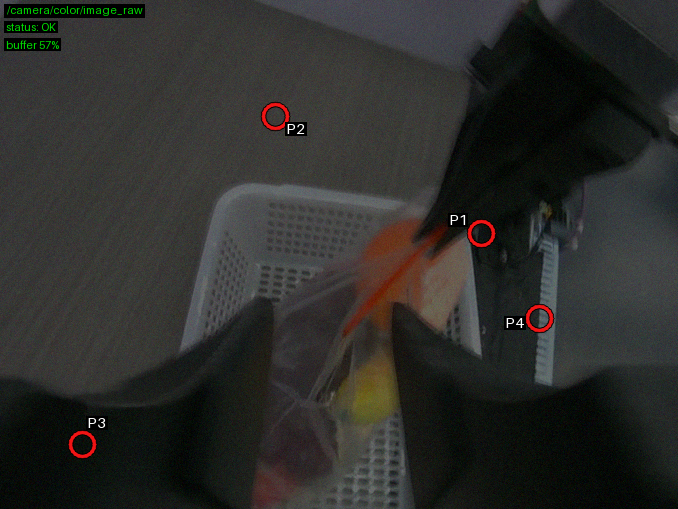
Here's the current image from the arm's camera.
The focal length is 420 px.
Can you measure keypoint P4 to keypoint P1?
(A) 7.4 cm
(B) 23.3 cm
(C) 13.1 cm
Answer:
(C) 13.1 cm
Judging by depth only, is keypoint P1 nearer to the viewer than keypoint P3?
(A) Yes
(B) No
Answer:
(B) No
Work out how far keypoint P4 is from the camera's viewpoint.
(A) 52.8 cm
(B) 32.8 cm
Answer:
(A) 52.8 cm
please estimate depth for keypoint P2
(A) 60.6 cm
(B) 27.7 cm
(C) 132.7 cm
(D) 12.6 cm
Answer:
(A) 60.6 cm
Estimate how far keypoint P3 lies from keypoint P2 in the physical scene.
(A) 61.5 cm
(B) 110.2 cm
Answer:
(A) 61.5 cm
